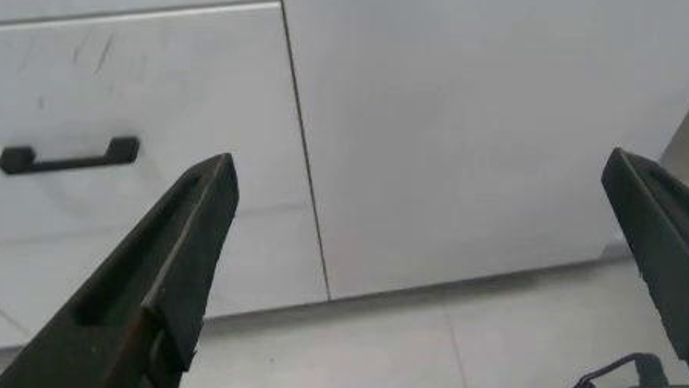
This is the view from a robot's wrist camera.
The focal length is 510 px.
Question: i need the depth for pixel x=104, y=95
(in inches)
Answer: 15.5 in.

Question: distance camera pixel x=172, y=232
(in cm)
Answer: 10.2 cm.

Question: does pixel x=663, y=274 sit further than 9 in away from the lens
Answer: No.

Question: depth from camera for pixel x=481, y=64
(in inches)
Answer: 16.3 in.

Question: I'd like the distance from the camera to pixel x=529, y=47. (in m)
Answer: 0.408 m.

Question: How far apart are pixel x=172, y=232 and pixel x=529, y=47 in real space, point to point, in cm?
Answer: 38.0 cm.

